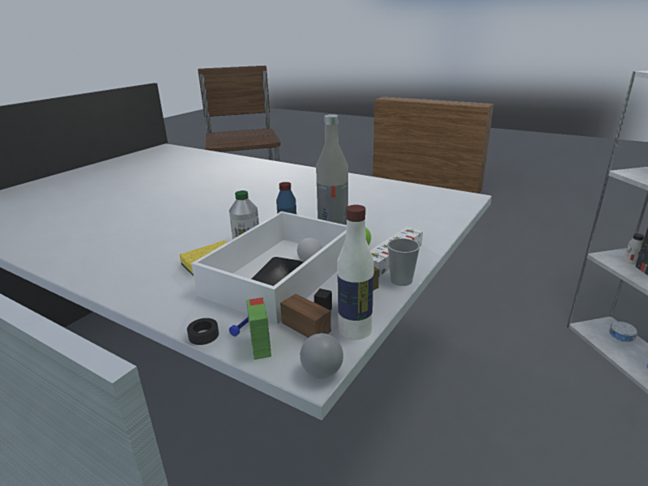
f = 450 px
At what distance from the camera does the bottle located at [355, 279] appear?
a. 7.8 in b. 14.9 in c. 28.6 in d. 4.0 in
c
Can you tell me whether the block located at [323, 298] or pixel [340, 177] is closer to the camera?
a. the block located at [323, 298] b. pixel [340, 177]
a
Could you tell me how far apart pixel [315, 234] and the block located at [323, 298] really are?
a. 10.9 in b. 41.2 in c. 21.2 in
a
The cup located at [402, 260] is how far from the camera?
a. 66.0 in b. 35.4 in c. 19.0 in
b
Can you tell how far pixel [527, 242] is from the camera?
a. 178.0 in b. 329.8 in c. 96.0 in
c
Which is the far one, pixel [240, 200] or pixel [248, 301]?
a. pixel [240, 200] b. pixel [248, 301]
a
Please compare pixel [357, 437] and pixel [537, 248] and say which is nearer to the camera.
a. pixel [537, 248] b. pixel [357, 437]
b
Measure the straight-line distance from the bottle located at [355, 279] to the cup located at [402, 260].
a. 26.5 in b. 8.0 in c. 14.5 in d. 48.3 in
b
